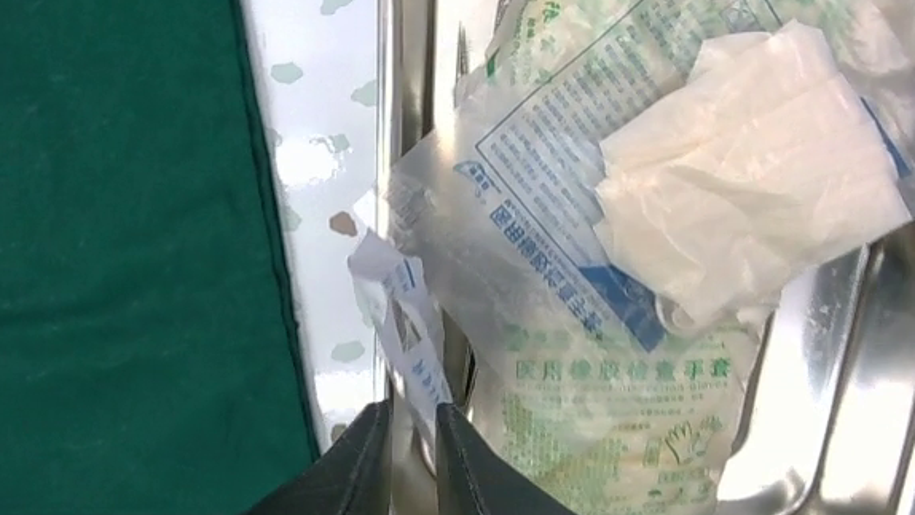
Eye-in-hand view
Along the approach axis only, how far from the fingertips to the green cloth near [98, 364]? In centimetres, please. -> roughly 8.2 centimetres
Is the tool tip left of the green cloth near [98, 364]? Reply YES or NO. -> NO
